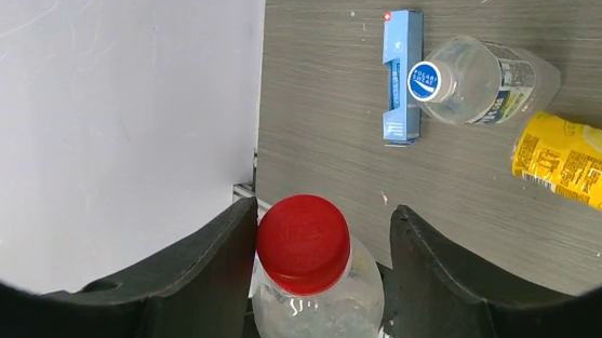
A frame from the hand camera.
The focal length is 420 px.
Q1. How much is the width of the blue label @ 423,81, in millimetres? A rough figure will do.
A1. Approximately 25mm

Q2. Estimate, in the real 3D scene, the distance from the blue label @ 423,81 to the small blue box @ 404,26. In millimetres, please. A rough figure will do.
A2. Approximately 228mm

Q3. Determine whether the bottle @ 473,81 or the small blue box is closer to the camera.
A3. The bottle

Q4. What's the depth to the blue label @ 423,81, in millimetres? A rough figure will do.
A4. Approximately 310mm

